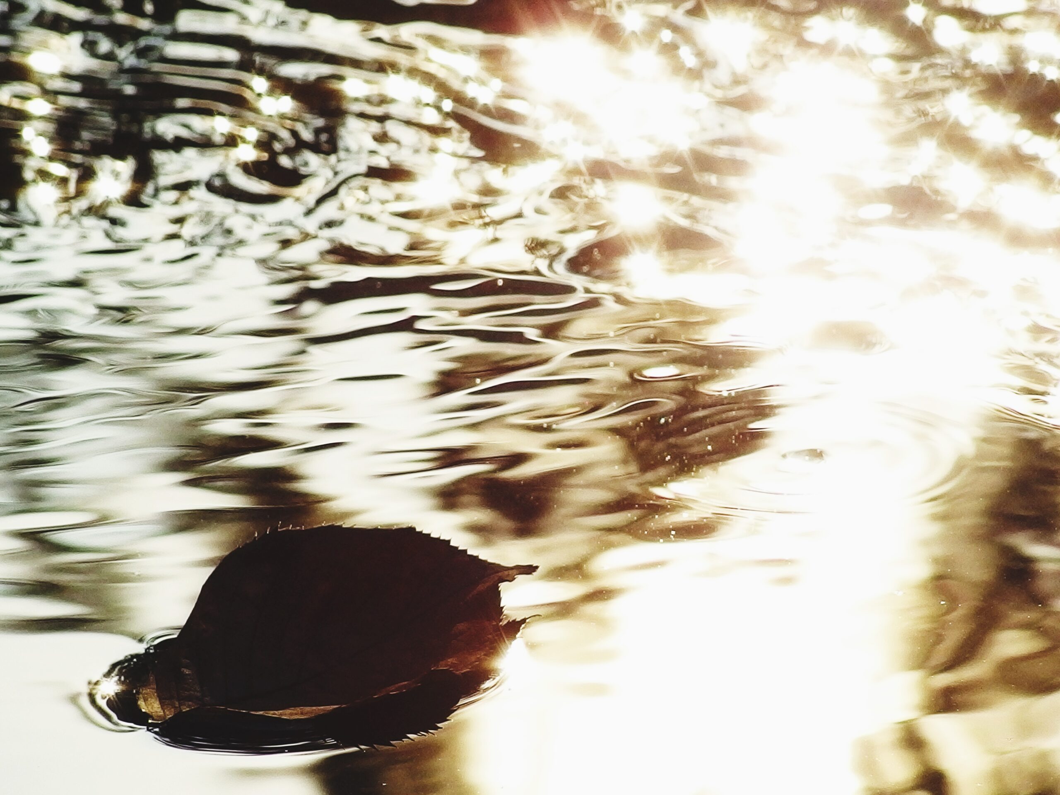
(1) How far back from the lens is the submerged leaf part at x=322, y=644?
Solution: 249 mm
